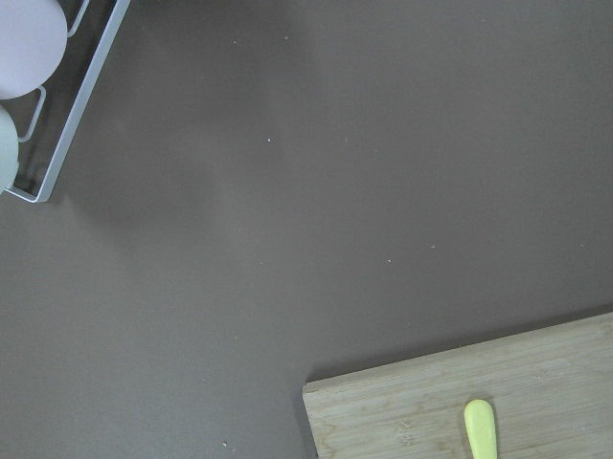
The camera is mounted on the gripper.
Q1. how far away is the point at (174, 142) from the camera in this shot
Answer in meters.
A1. That's 0.353 m.

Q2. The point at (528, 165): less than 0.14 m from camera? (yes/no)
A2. no

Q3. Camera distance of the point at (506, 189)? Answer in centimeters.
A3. Somewhere near 34.5 cm.

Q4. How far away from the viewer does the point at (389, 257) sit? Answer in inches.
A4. Roughly 14.0 in from the viewpoint.

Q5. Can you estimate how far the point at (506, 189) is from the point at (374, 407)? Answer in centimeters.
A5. Best guess: 19.9 cm.

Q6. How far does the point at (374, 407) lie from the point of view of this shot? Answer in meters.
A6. Maybe 0.351 m.

